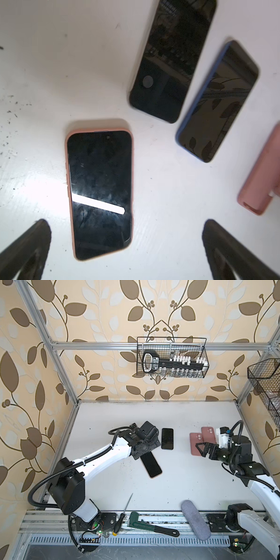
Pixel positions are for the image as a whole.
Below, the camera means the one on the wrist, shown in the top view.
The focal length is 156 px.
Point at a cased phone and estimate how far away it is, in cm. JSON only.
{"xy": [99, 191], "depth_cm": 18.0}
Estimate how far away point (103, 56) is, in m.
0.16
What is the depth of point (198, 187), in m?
0.24
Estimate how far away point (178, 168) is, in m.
0.22
